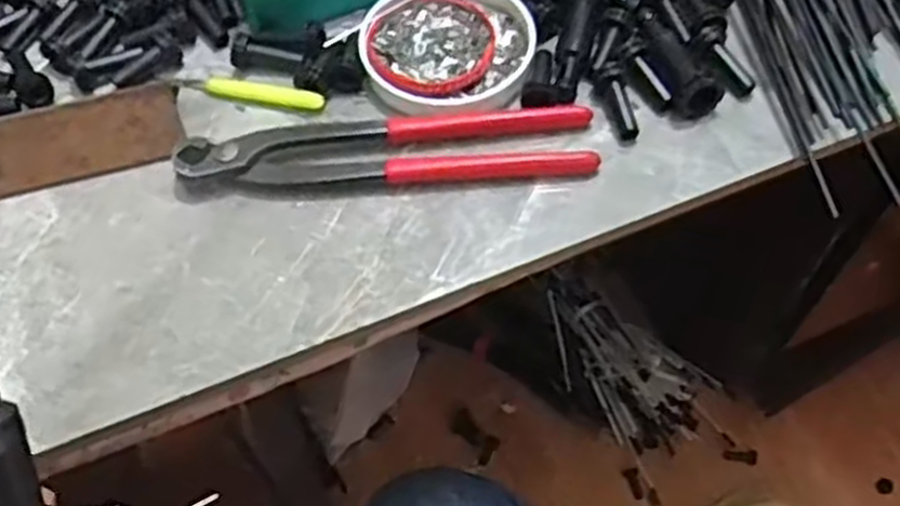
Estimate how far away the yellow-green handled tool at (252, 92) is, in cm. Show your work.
Opposite edges: (161, 78), (325, 105)
Real size across the view ≈ 8.5 cm
Size in the image = sqrt((325 - 161)^2 + (105 - 78)^2) = 166 px
Focal length ≈ 870 px
Distance from the camera = focal length * real size / size in the image = 870 * 8.5 / 166 = 44.5 cm
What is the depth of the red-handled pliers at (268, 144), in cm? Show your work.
Opposite edges: (174, 171), (595, 152)
Real size across the view ≈ 20.2 cm
Size in the image = sqrt((595 - 174)^2 + (171 - 152)^2) = 421 px
Distance from the camera = focal length * real size / size in the image = 870 * 20.2 / 421 = 41.7 cm
